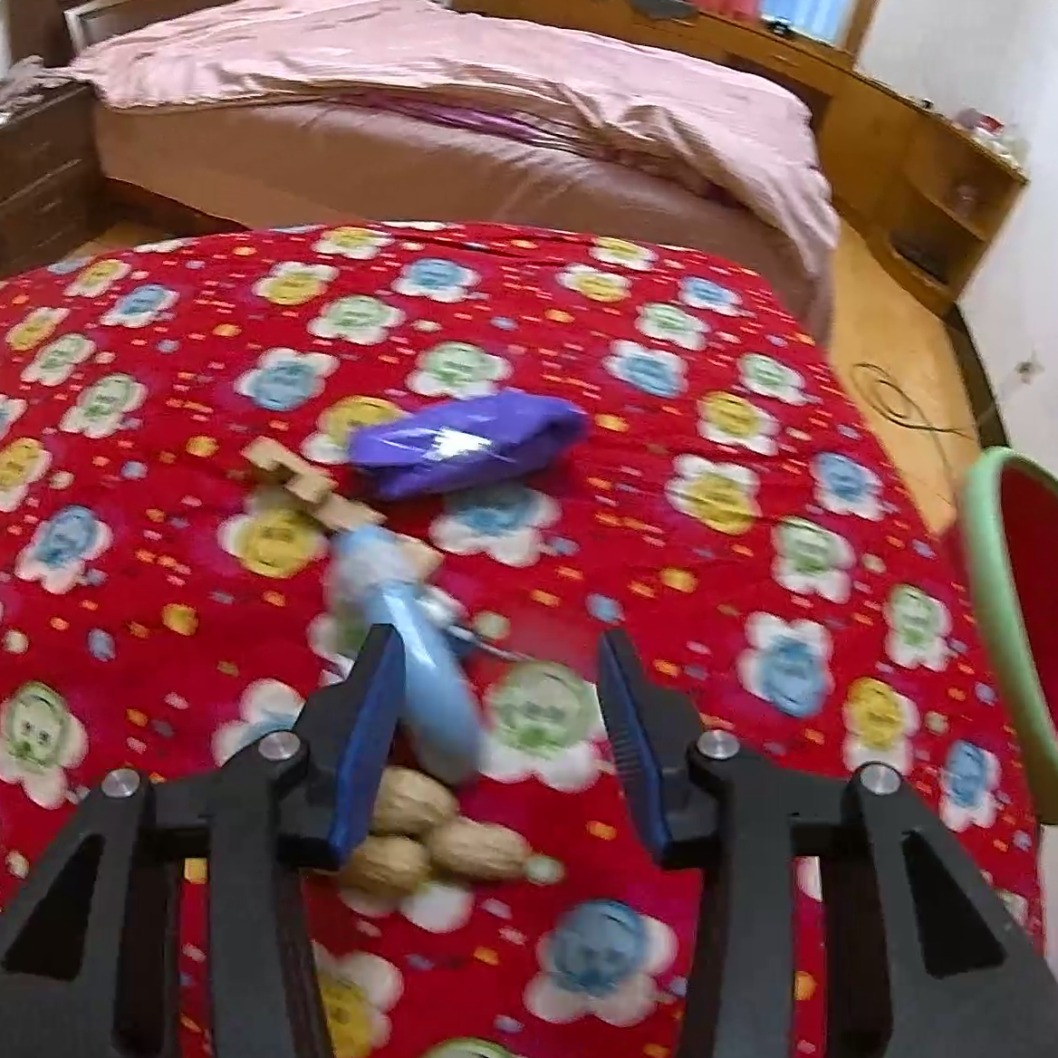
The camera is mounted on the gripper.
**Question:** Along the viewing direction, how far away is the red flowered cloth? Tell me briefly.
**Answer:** 19.0 centimeters, roughly.

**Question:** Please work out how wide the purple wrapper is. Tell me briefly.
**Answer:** Somewhere near 3.1 centimeters.

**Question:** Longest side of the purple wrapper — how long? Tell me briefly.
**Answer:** around 7.9 centimeters

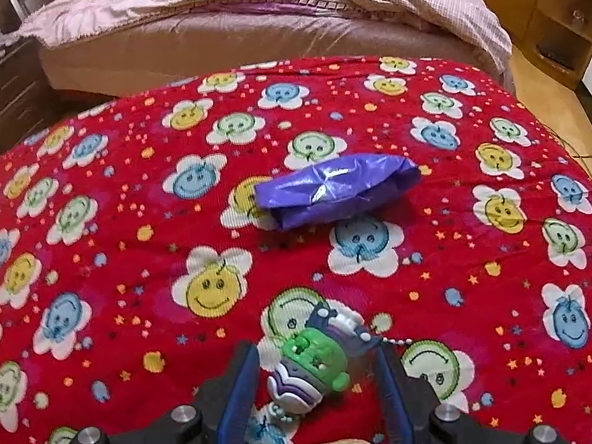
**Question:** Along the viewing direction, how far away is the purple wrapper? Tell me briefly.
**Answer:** 15.0 centimeters, roughly.

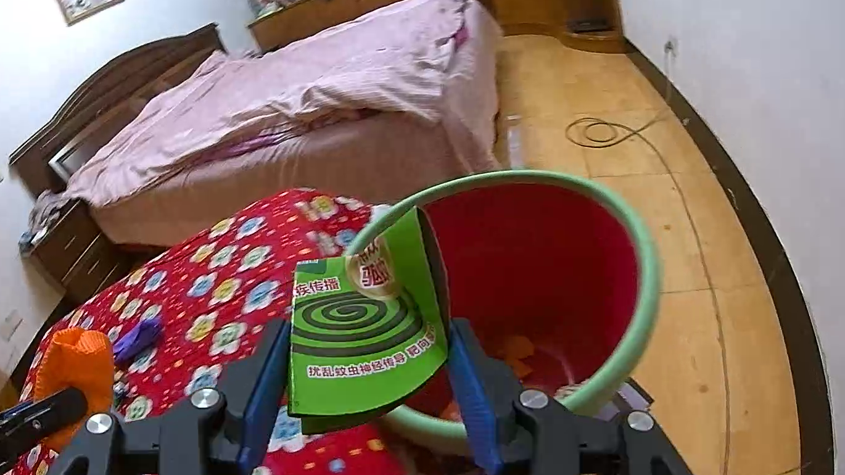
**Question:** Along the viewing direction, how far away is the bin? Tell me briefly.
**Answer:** 20.5 centimeters, roughly.

